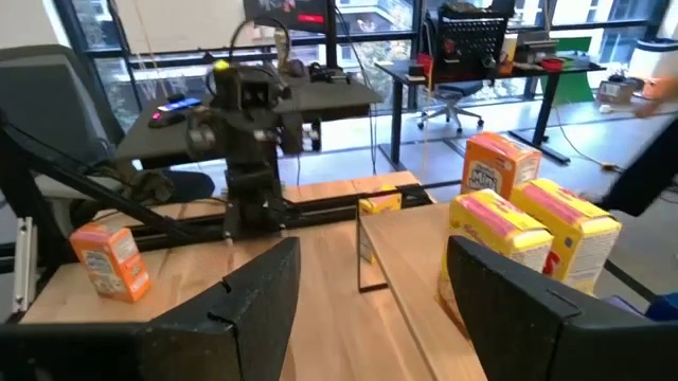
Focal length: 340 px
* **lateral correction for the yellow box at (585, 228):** right
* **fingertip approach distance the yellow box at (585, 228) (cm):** 13.3
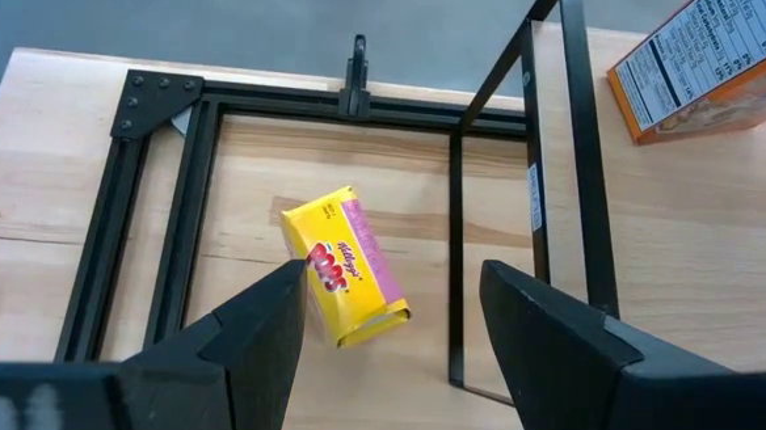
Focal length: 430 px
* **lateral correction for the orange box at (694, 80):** right
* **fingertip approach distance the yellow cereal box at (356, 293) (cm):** 8.2
